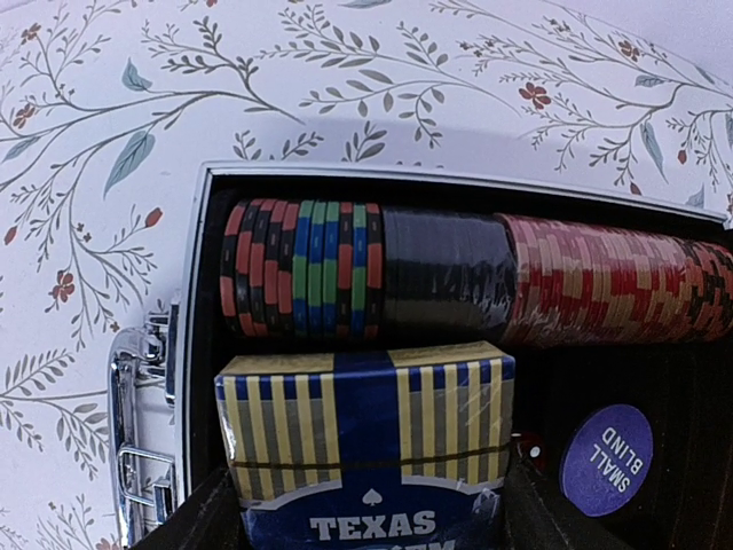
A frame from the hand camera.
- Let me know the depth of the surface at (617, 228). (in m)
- 0.110 metres
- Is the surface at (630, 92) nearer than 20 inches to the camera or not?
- yep
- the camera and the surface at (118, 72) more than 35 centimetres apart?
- nope
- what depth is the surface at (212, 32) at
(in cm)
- 15.0 centimetres
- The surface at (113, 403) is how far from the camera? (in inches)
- 4.4 inches
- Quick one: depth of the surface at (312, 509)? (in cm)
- 7.3 centimetres
